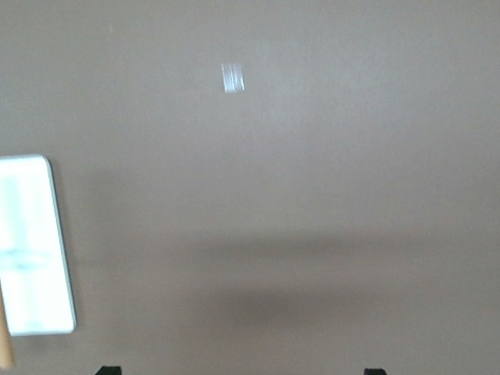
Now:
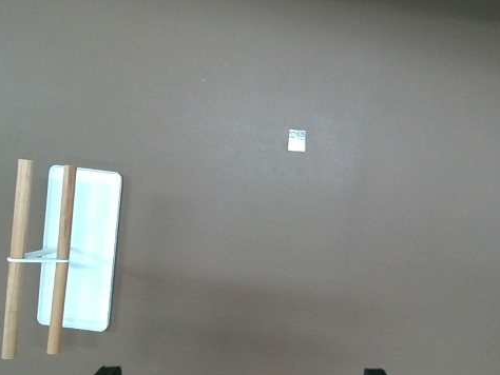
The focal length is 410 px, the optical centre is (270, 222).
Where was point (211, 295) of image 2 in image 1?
[175, 272]
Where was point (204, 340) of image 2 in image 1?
[178, 321]
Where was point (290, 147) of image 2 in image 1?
[227, 88]
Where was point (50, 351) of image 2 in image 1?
[3, 365]
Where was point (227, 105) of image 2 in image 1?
[144, 53]
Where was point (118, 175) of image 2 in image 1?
[43, 158]
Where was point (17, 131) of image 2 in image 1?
out of view
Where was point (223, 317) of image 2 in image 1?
[193, 293]
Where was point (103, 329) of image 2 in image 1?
[72, 328]
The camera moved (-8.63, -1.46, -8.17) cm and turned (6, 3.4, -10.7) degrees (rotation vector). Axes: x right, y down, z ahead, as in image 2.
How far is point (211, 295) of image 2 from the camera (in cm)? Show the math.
Match in image 1: (175, 272)
Lens distortion: small
Corrected for the turn = (175, 272) rotated by (-6, -3.4, 10.7) degrees = (135, 296)
Shift in x = 135 − 211 = -76 px
Pixels from centre = 135 − 270 = -135 px
Depth = (focal length × move right − pixels from centre × move ahead) ÷ shift = (410 × (-8.63) − (-135) × (-8.17)) ÷ (-76) = (-3538.3 − 1102.95) ÷ (-76) = -4641.25 ÷ (-76) = 61.1 cm
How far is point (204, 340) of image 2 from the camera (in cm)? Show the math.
Match in image 1: (178, 321)
Lens distortion: small
Corrected for the turn = (178, 321) rotated by (-6, -3.4, 10.7) degrees = (127, 347)
Shift in x = 127 − 204 = -77 px
Pixels from centre = 127 − 270 = -143 px
Depth = (focal length × move right − pixels from centre × move ahead) ÷ shift = (410 × (-8.63) − (-143) × (-8.17)) ÷ (-77) = (-3538.3 − 1168.31) ÷ (-77) = -4706.61 ÷ (-77) = 61.1 cm
